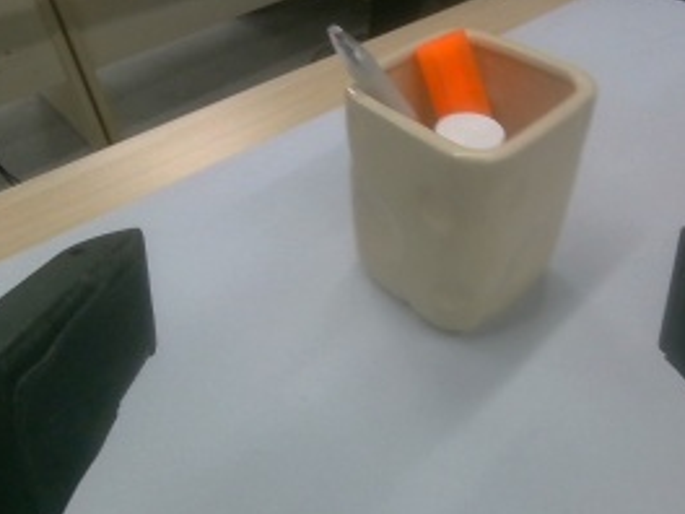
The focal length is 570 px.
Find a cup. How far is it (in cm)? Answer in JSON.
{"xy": [457, 208], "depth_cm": 20.5}
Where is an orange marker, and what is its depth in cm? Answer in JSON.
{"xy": [465, 123], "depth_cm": 23.9}
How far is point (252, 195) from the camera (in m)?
0.34
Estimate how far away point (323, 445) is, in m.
0.23
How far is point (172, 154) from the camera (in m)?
0.42
